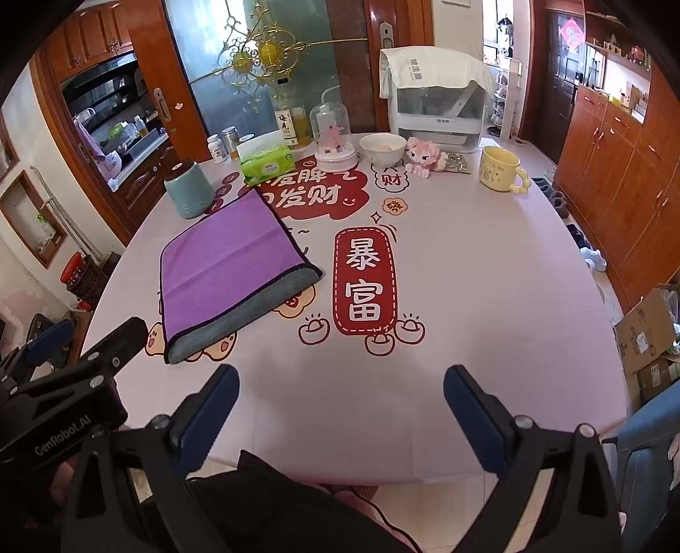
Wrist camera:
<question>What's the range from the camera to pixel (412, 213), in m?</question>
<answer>Roughly 0.476 m from the viewpoint.</answer>
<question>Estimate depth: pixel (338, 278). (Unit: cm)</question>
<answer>It's 40.9 cm away.</answer>
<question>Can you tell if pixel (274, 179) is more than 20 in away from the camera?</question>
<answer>Yes.</answer>
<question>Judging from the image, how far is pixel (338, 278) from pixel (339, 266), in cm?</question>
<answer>2.4 cm or so.</answer>
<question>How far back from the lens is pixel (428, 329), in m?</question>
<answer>Somewhere near 0.342 m.</answer>
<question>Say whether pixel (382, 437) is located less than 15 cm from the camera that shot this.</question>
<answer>No.</answer>
